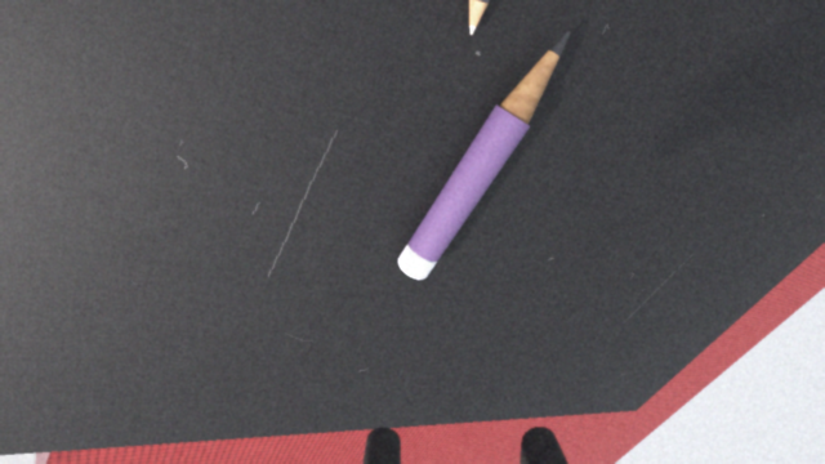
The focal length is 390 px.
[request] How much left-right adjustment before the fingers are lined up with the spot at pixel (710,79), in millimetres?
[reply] right by 131 millimetres
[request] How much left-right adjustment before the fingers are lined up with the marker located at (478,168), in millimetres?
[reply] right by 15 millimetres
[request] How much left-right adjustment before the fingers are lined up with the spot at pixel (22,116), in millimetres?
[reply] left by 120 millimetres
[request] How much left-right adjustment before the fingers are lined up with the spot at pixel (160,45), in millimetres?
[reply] left by 82 millimetres
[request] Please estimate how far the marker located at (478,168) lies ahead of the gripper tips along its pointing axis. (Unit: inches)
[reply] 3.2 inches
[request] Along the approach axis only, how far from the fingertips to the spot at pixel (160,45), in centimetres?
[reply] 4.4 centimetres
